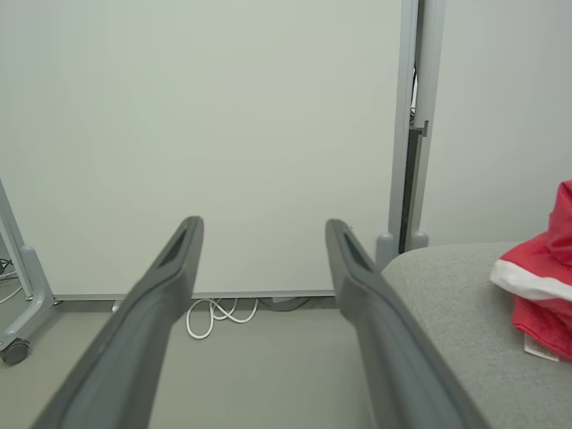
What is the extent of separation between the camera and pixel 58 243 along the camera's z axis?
0.805m

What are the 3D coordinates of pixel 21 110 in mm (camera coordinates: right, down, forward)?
(-613, -241, 666)

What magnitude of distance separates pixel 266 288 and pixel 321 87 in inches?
20.60

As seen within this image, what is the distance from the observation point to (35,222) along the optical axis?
0.781 m

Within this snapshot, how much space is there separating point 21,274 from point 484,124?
1.390 metres

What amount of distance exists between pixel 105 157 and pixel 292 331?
2.095 ft

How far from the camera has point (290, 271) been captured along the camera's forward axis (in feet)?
2.711

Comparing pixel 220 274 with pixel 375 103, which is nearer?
pixel 375 103

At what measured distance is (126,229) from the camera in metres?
0.783

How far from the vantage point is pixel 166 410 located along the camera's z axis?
2.045ft

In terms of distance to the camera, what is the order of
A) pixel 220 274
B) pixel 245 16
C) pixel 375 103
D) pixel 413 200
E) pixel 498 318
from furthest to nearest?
pixel 220 274 → pixel 413 200 → pixel 375 103 → pixel 245 16 → pixel 498 318

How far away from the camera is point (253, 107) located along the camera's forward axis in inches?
26.08

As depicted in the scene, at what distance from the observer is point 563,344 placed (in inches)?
10.66

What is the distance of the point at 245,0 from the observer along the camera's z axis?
0.583m

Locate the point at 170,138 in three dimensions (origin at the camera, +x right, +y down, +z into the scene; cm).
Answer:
(-26.4, -17.2, 69.0)

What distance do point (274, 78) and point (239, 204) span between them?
295mm

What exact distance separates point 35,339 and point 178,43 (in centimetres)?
87.6

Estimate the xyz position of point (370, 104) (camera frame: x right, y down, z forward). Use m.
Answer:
(0.176, -0.231, 0.660)

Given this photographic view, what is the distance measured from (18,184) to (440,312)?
0.959 metres

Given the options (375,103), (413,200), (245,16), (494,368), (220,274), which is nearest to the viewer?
(494,368)

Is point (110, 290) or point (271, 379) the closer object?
point (271, 379)

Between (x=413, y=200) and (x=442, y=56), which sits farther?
(x=413, y=200)

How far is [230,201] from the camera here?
29.54 inches
